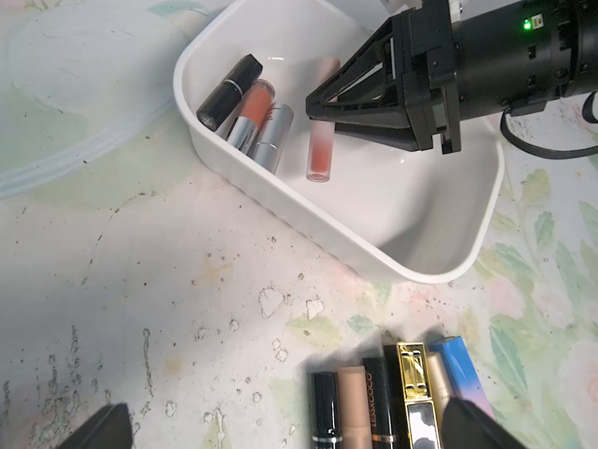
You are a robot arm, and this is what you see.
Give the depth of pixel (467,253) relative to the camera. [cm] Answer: 24.2
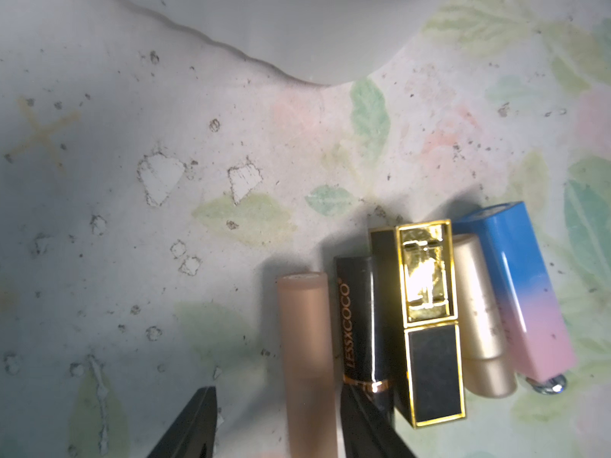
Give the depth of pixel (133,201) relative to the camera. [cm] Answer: 10.0
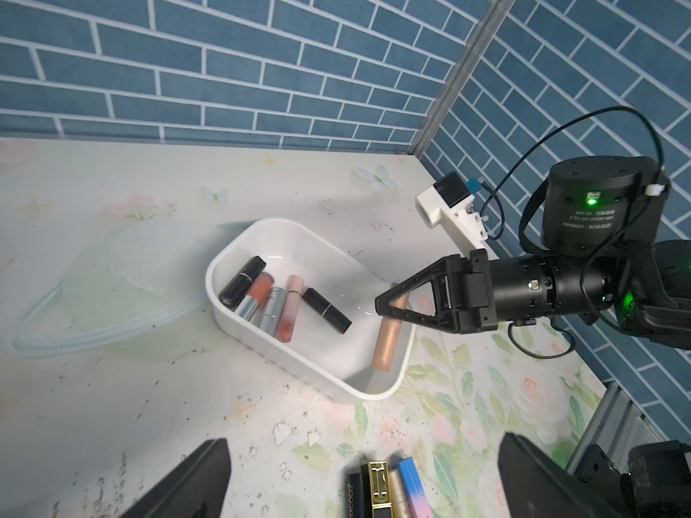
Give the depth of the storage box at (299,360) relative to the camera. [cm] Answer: 29.7
